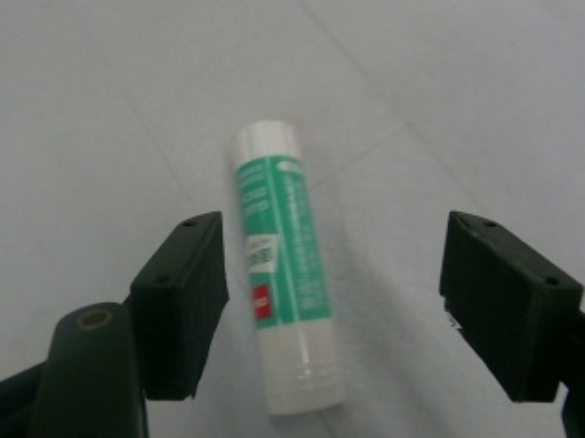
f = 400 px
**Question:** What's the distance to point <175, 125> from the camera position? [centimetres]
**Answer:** 17.8 centimetres

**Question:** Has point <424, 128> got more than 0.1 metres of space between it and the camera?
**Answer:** yes

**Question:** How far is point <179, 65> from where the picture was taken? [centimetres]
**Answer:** 18.7 centimetres

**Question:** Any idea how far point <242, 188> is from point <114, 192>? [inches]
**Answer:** 2.5 inches

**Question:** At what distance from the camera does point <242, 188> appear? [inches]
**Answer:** 5.6 inches

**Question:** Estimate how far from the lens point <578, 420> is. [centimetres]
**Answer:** 6.4 centimetres

